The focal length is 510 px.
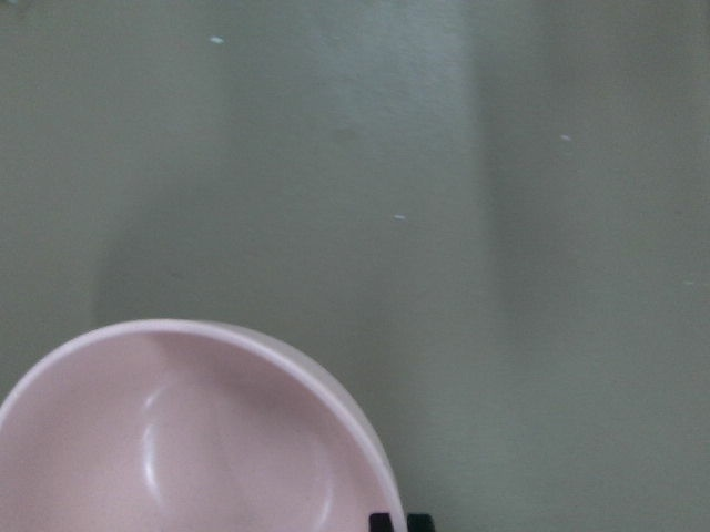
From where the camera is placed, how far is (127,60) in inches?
10.39

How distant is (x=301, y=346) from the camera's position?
25.8cm

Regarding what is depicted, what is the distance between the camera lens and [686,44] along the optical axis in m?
0.25

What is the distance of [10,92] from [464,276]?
254 mm

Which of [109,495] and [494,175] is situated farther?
[494,175]

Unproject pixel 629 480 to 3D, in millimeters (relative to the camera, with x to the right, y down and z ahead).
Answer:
(134, 106, 250)

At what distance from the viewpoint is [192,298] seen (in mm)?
261

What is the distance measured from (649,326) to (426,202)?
0.408 ft

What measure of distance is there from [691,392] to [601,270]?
7.3 cm

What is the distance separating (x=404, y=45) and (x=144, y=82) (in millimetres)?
134

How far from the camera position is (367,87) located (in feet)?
0.84

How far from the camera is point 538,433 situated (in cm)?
25.2

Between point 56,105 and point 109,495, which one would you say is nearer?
point 109,495

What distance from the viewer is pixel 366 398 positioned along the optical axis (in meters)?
0.26

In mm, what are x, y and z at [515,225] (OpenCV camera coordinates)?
(78, -19, 253)

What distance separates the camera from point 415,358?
25.5 cm

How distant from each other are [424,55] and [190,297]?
0.556 feet

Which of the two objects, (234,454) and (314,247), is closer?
(234,454)

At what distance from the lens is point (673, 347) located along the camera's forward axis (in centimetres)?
24.9

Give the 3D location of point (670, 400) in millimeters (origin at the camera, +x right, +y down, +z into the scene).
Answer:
(153, 67, 249)

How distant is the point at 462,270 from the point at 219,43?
0.553ft
